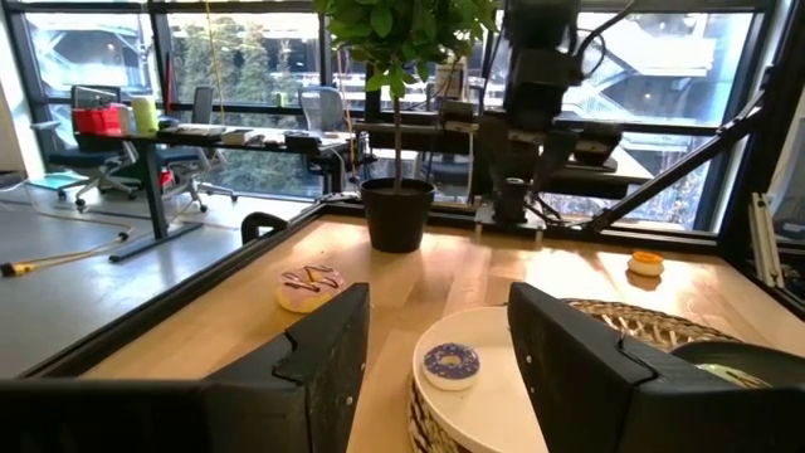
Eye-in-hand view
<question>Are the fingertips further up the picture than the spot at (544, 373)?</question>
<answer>Yes.</answer>
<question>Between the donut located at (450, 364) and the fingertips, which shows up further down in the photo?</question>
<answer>The donut located at (450, 364).</answer>
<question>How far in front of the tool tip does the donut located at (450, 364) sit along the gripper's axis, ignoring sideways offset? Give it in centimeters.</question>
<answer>17.2 centimeters.</answer>
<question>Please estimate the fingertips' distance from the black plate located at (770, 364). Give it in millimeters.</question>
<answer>397 millimeters.</answer>
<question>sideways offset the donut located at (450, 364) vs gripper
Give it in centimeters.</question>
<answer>Right: 2.5 centimeters.</answer>
